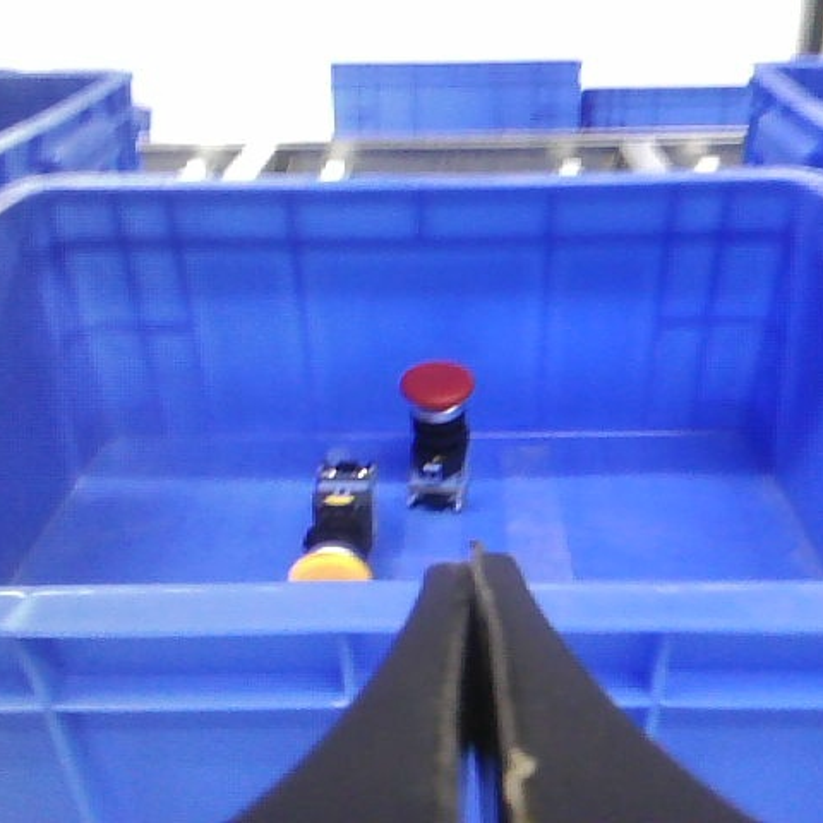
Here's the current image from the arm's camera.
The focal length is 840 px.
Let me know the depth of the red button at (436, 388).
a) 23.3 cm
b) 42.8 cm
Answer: b) 42.8 cm
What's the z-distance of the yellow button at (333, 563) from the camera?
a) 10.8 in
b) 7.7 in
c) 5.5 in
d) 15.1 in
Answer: d) 15.1 in
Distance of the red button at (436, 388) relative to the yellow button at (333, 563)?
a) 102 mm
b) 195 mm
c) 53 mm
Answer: a) 102 mm
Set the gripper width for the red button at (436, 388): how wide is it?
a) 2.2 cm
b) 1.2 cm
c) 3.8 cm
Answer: c) 3.8 cm
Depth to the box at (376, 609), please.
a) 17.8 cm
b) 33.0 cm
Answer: a) 17.8 cm
